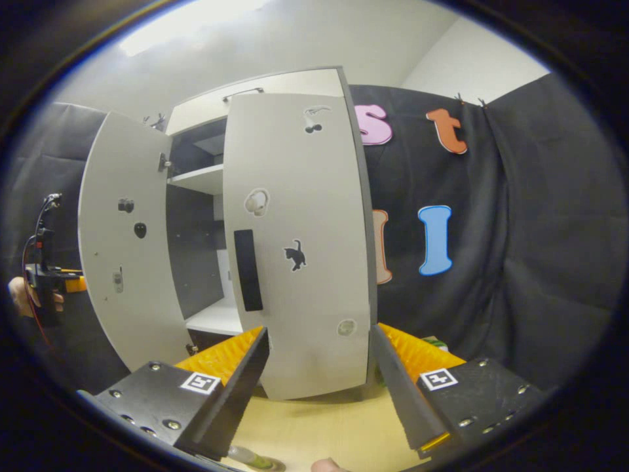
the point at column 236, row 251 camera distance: 0.345 metres
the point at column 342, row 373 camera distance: 0.405 metres
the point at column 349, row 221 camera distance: 0.397 metres
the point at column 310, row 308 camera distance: 0.384 metres
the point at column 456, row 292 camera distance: 0.764 metres
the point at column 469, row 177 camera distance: 0.718 metres
